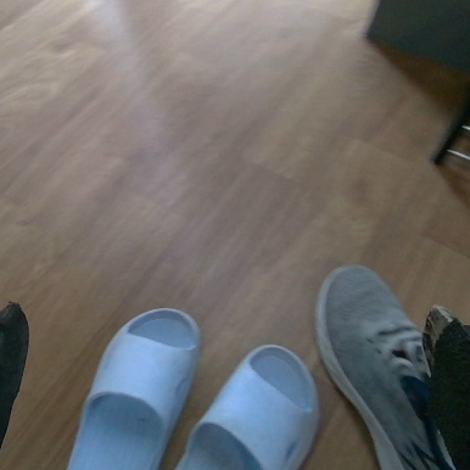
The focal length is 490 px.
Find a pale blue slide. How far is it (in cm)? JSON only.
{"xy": [135, 399], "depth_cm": 44.8}
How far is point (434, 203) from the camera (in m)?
0.624
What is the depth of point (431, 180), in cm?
64.7
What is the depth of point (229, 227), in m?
0.625
